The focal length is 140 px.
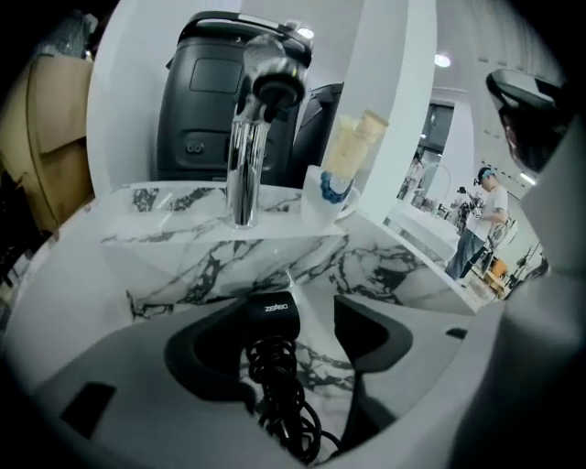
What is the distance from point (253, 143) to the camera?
0.133m

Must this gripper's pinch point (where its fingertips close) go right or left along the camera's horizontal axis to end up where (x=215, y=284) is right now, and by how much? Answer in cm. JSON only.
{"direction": "left", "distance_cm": 12.6}

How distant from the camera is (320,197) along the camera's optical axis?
196 mm

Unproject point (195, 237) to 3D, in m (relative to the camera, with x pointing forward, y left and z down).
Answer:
(0.147, 0.116, 0.005)

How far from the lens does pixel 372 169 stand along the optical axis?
12.24 inches

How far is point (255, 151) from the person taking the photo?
0.140m

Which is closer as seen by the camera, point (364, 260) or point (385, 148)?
point (364, 260)

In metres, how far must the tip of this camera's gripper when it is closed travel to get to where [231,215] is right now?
0.135

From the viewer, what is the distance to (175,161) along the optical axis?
359 mm

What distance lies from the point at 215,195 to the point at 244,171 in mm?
81

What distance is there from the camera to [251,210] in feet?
0.581

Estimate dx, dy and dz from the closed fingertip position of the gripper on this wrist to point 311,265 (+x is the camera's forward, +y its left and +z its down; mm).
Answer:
(150, -30, 8)

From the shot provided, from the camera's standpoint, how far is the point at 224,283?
197 millimetres

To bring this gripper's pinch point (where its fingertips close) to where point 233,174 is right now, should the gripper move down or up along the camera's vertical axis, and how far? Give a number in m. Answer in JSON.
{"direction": "up", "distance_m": 0.123}

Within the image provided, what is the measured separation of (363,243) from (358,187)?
19.3cm

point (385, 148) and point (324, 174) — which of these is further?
point (385, 148)

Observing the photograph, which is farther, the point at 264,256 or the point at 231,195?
the point at 264,256

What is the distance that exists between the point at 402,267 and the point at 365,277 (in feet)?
0.234

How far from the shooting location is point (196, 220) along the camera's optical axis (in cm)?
16.9

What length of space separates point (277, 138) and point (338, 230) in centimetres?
45.5

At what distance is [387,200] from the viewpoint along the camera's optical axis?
403 millimetres

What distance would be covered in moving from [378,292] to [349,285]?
2.57 inches

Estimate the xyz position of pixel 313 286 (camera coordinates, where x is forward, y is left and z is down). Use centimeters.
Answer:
(28.7, -4.7, 11.5)

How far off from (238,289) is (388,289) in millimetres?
253

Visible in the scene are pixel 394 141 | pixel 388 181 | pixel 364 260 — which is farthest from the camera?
pixel 388 181

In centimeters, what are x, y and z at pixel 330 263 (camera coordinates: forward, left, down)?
(28.5, -8.1, 6.4)

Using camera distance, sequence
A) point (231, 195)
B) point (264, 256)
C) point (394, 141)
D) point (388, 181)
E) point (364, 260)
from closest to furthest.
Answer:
point (231, 195) → point (264, 256) → point (364, 260) → point (394, 141) → point (388, 181)
